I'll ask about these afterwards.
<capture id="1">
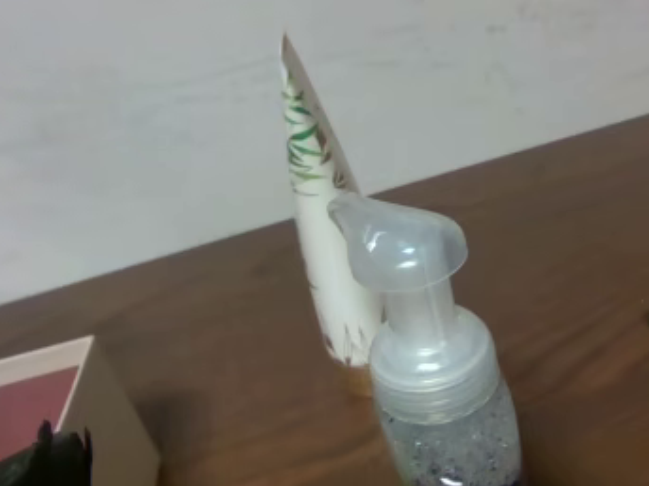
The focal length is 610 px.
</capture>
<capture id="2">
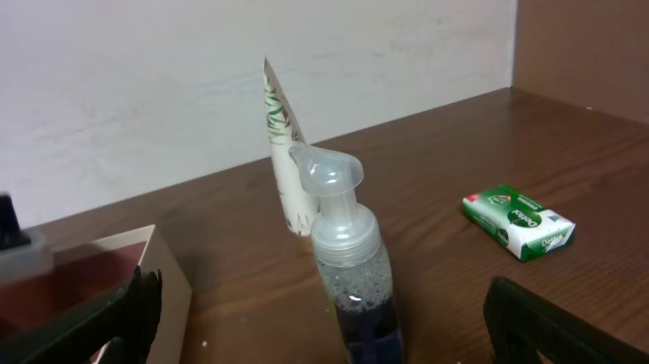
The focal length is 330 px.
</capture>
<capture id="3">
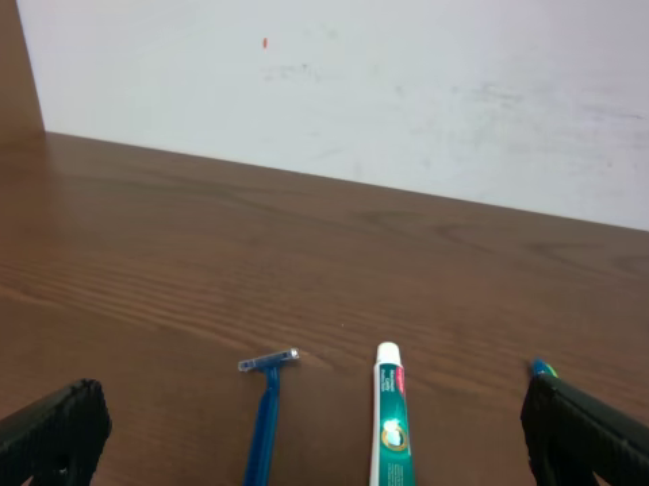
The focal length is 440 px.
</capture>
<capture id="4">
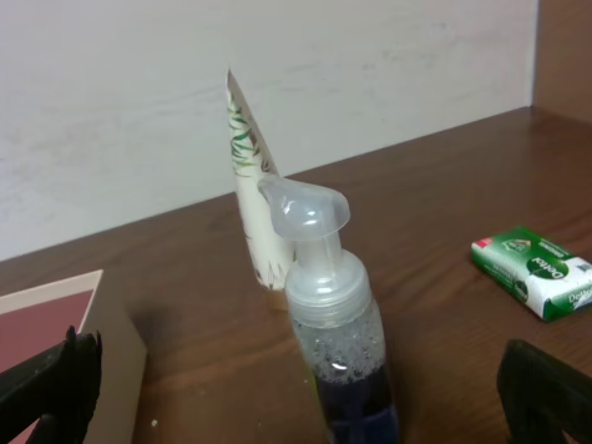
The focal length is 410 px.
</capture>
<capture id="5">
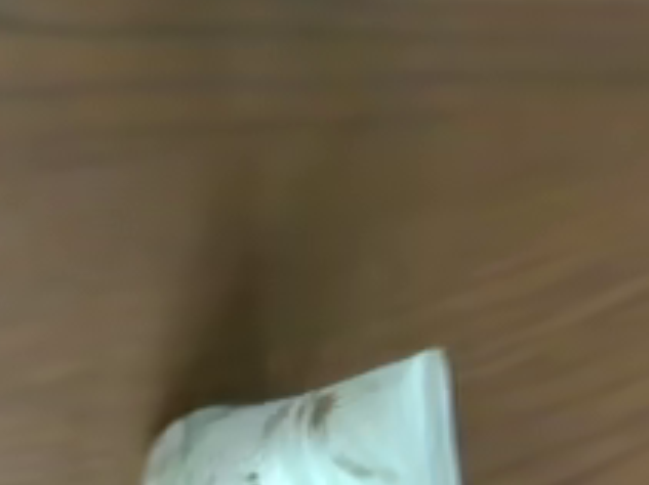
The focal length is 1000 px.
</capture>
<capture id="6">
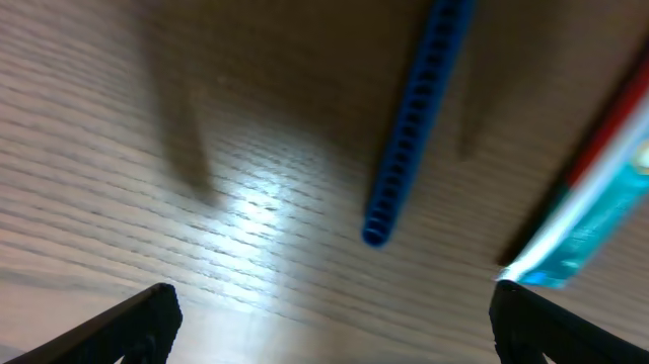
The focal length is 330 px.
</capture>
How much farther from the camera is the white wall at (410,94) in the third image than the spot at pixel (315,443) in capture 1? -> 212 mm
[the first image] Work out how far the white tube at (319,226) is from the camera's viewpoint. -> 321 mm
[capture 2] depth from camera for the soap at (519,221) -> 307 mm
